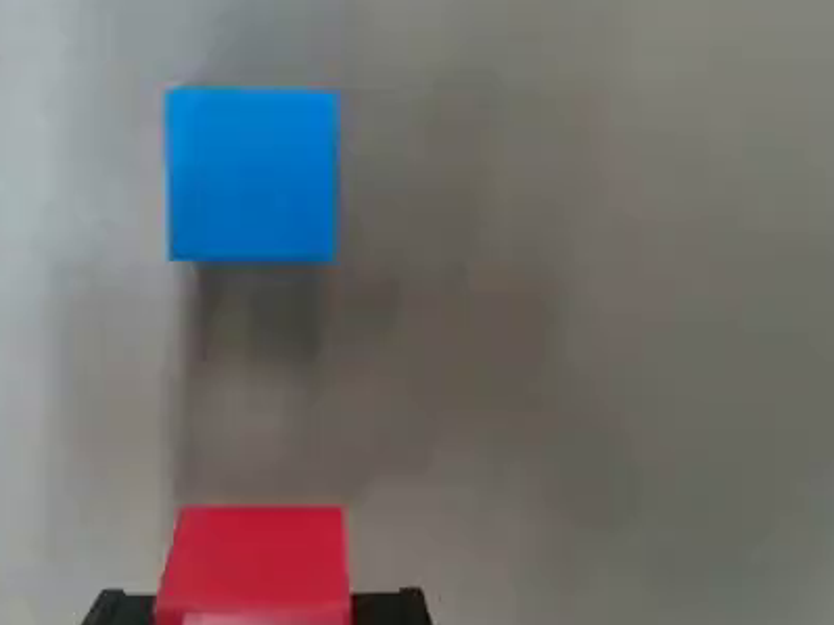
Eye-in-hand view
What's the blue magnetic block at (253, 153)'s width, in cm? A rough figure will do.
3 centimetres.

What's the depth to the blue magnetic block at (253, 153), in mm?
168 millimetres.

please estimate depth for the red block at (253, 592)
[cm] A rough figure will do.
13 centimetres.

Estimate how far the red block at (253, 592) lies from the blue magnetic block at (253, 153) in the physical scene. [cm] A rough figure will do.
9 centimetres.

